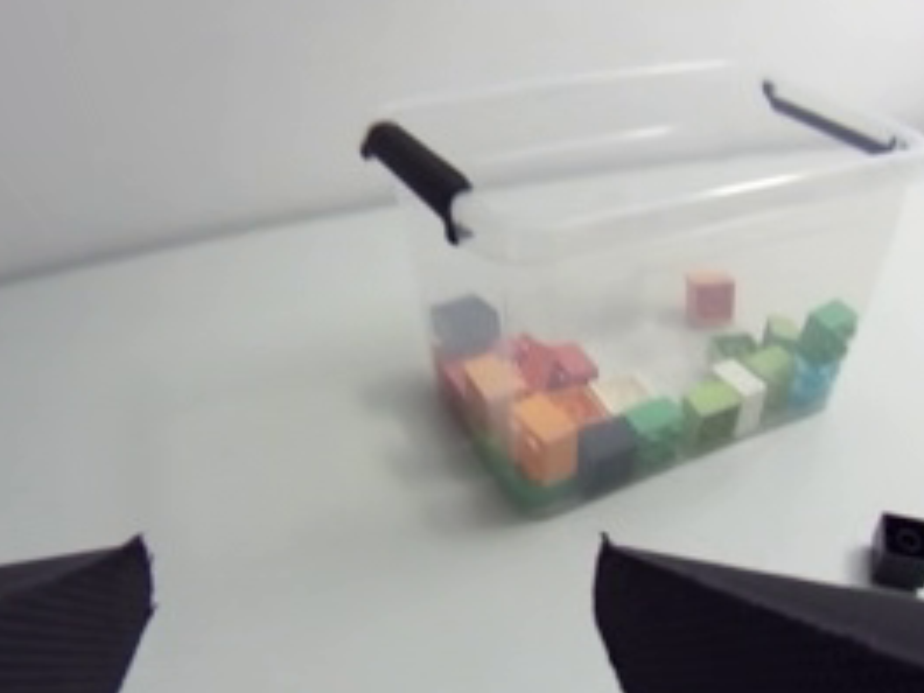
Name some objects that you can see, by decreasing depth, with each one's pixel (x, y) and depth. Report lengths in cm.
green toy brick: [712, 407]; 39.9 cm
green toy brick: [831, 327]; 39.7 cm
green toy brick: [659, 425]; 39.3 cm
orange toy brick: [491, 383]; 38.3 cm
orange toy brick: [544, 439]; 36.9 cm
white toy brick: [617, 393]; 36.6 cm

